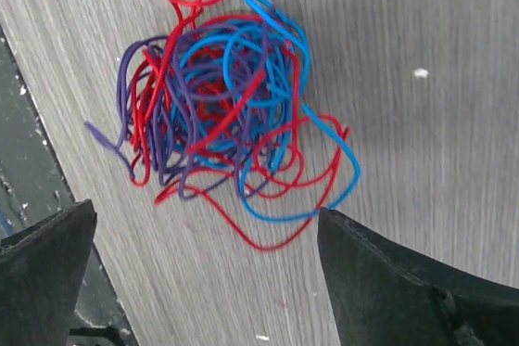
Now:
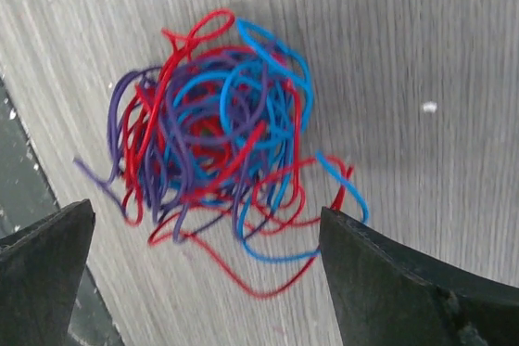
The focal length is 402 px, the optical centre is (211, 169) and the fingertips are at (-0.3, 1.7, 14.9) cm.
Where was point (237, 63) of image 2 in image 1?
[238, 28]
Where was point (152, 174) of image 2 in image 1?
[159, 135]
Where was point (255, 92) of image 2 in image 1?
[255, 55]
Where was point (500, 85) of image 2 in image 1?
[486, 50]
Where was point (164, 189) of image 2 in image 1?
[170, 151]
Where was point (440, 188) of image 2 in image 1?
[433, 154]
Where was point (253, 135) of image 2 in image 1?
[254, 92]
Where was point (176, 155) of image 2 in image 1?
[182, 114]
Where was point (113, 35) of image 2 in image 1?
[121, 10]
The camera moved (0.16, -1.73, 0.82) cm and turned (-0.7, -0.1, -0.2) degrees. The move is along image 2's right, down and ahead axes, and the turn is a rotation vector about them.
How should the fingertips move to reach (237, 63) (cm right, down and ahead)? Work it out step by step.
Same point in image 1: (238, 28)
Lens distortion: small
Without the rotation = (238, 28) rotated by (0.7, 0.1, 0.2) degrees = (239, 23)
Parallax in y = 23 − 63 = -40 px
Pixels from centre = 23 − 169 = -146 px
Depth = (focal length × move down − pixels from centre × move ahead) ÷ parallax = (402 × (-1.73) − (-146) × 0.82) ÷ (-40) = (-695.46 − (-119.72)) ÷ (-40) = -575.74 ÷ (-40) = 14.4 cm
Right of the camera = (x − centre x) × depth ÷ focal length = (237 − 211) × 14.4 ÷ 402 = 0.9 cm
Down from the camera = (y − centre y) × depth ÷ focal length = (63 − 169) × 14.4 ÷ 402 = -3.8 cm
Offset = (right, down, depth) − fingertips = (0.9, -3.8, 14.4) − (-0.3, 1.7, 14.9) = (1.2, -5.5, -0.5) cm
Is that point where the fingertips would close? no
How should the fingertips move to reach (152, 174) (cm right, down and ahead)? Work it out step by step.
Same point in image 1: (159, 135)
Lens distortion: small
Without the rotation = (159, 135) rotated by (0.7, 0.1, 0.2) degrees = (160, 130)
Parallax in y = 130 − 174 = -44 px
Pixels from centre = 130 − 169 = -39 px
Depth = (focal length × move down − pixels from centre × move ahead) ÷ parallax = (402 × (-1.73) − (-39) × 0.82) ÷ (-44) = (-695.46 − (-31.98)) ÷ (-44) = -663.48 ÷ (-44) = 15.1 cm
Right of the camera = (x − centre x) × depth ÷ focal length = (152 − 211) × 15.1 ÷ 402 = -2.2 cm
Down from the camera = (y − centre y) × depth ÷ focal length = (174 − 169) × 15.1 ÷ 402 = 0.2 cm
Offset = (right, down, depth) − fingertips = (-2.2, 0.2, 15.1) − (-0.3, 1.7, 14.9) = (-1.9, -1.5, 0.2) cm
Is that point where the fingertips would close? maybe
